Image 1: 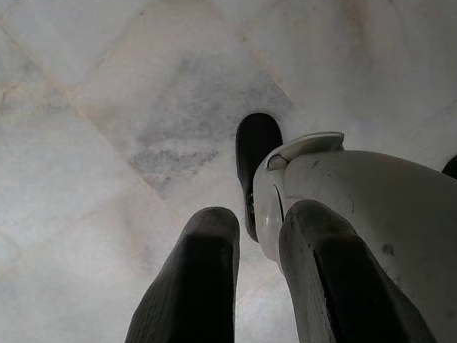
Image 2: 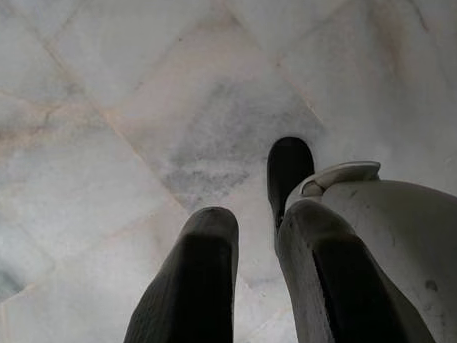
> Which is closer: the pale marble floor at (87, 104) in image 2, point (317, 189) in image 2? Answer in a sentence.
Point (317, 189) in image 2 is closest.
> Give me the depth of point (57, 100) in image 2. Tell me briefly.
Somewhere near 657 millimeters.
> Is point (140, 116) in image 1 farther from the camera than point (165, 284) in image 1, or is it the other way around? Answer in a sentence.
Point (140, 116) in image 1, it's more distant.
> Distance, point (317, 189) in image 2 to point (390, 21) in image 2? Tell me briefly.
Roughly 419 millimeters in a straight line.
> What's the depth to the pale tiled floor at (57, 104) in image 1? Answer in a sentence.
It's roughly 625 millimeters from the lens.
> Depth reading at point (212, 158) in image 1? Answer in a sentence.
Point (212, 158) in image 1 sits about 629 millimeters away.
